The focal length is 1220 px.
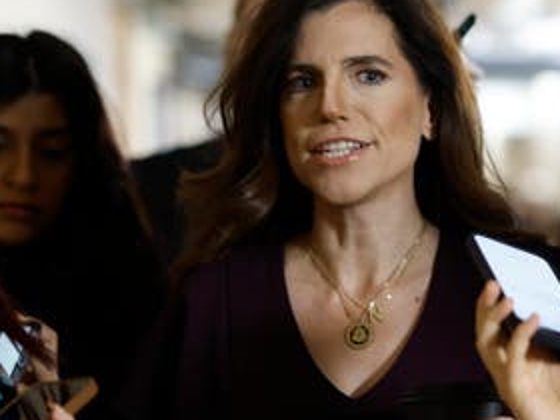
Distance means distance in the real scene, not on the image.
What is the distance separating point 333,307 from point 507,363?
1.43ft

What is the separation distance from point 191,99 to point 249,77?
8.89 m

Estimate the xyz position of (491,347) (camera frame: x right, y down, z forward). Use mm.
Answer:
(190, 124, 1091)

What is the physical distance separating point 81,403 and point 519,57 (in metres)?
9.42

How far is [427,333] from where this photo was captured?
4.69 ft

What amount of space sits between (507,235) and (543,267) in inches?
10.8

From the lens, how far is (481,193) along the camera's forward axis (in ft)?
5.14

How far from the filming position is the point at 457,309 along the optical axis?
1.45 meters

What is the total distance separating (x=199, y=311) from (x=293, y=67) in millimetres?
328

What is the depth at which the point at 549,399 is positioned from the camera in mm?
1087

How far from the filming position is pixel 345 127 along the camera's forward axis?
147 cm

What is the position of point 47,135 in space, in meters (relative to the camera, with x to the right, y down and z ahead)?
(-0.37, -0.12, 2.02)

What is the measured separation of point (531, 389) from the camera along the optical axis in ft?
3.54

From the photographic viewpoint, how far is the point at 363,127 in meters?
1.47

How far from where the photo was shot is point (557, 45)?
8.64 metres

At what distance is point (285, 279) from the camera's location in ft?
5.01

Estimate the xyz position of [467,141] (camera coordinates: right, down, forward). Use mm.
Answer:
(244, -91, 1595)

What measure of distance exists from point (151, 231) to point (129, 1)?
18.9 ft
